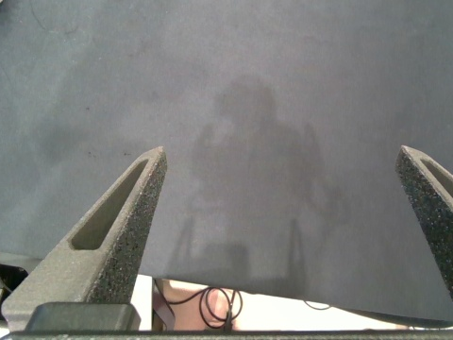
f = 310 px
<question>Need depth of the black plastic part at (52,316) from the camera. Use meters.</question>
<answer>~0.060 meters.</answer>
